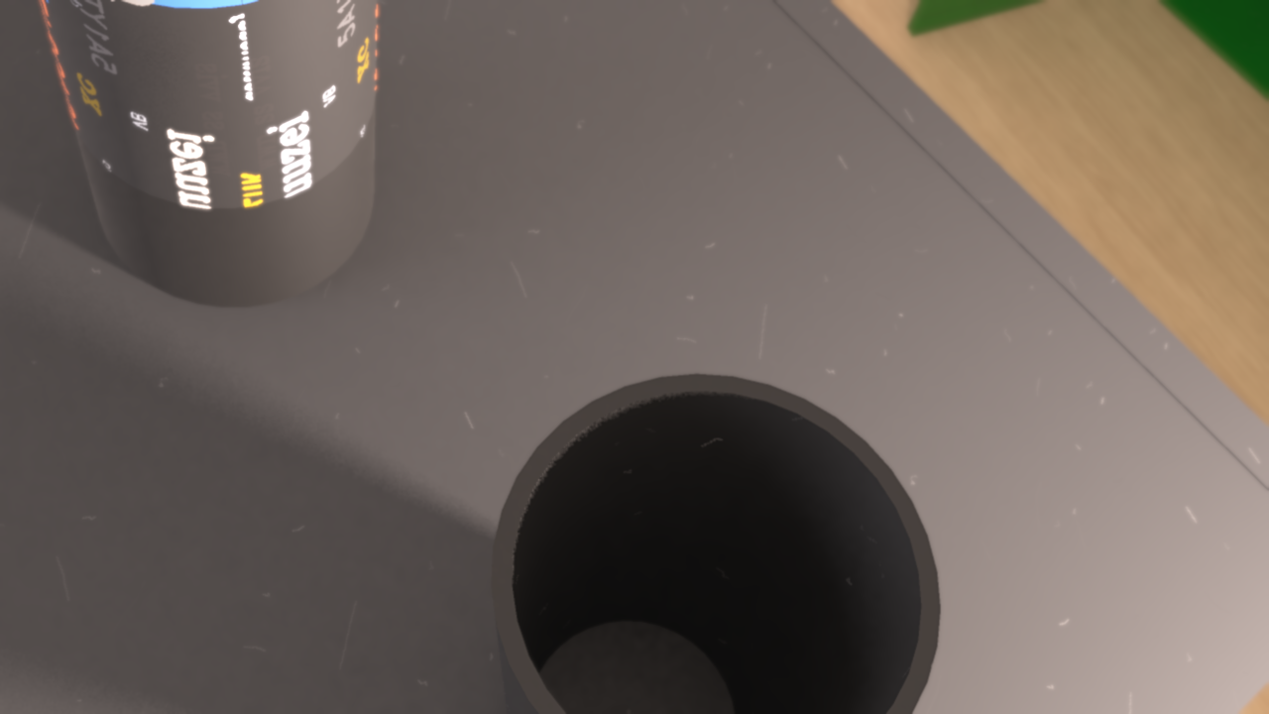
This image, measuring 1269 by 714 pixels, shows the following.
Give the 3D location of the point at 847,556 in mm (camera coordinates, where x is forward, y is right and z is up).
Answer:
(260, 35, -33)

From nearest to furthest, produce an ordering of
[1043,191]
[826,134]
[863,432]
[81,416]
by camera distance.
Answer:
[81,416] < [863,432] < [826,134] < [1043,191]

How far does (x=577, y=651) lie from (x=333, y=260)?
0.100m

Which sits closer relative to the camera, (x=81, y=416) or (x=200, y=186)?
(x=200, y=186)

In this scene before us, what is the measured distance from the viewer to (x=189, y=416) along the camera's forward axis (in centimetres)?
32.8

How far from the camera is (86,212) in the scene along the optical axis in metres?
0.345

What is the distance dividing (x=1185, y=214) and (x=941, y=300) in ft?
4.834

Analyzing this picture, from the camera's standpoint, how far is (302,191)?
0.311 meters

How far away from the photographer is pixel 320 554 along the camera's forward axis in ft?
1.045

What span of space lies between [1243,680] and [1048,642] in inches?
1.70

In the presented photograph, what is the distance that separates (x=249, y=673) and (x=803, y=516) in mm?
115

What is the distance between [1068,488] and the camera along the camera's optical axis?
0.351 m

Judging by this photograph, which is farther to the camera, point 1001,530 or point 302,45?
point 1001,530

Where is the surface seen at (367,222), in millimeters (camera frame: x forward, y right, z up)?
(353, -59, 30)

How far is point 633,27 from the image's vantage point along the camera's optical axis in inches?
15.41

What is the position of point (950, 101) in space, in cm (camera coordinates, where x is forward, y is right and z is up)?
(175.8, 34.9, 28.2)

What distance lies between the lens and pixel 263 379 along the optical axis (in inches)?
13.14

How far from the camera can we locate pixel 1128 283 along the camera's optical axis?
1683mm

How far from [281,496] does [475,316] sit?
0.058m

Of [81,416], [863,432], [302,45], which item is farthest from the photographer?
[863,432]

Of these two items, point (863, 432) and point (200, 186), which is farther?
point (863, 432)

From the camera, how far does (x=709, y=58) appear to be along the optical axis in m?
0.391

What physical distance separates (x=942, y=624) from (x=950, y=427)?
0.046 metres
